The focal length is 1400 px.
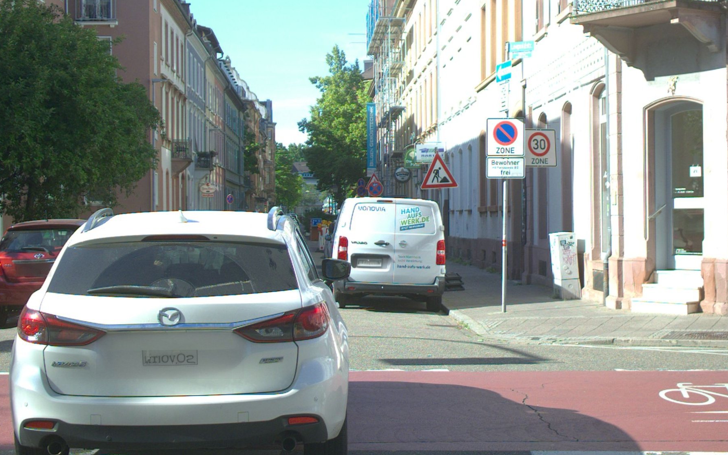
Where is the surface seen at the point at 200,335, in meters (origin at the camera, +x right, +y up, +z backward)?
(-0.77, -0.51, -6.65)

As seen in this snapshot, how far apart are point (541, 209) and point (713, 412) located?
1965 cm

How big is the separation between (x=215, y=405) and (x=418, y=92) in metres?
64.4

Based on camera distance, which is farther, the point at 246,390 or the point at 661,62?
the point at 661,62

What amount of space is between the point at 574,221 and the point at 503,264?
1043 centimetres

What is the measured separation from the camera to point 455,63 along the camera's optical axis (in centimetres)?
4923

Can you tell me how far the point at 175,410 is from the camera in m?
6.67

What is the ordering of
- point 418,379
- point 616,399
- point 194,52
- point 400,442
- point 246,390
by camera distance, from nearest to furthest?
point 246,390
point 400,442
point 616,399
point 418,379
point 194,52

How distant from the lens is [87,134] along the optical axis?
3308cm

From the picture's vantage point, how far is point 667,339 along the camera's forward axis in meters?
16.9

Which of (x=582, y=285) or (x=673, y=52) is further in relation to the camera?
(x=582, y=285)

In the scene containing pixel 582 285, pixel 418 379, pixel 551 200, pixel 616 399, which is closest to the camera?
pixel 616 399

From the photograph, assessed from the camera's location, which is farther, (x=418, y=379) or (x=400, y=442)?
(x=418, y=379)

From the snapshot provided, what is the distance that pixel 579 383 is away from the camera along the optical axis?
11.9 metres

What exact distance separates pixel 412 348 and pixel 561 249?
40.0 feet

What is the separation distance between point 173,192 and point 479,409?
172 feet

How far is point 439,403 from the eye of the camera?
10688mm

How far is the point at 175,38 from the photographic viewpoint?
6521 cm

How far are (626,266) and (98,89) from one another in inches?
647

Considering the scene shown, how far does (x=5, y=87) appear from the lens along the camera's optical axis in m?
32.7

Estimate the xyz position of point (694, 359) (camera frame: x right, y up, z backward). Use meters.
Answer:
(3.39, -1.34, -14.35)

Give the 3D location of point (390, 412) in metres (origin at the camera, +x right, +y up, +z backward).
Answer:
(0.19, -1.33, -10.12)

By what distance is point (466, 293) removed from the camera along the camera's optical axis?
27.5m
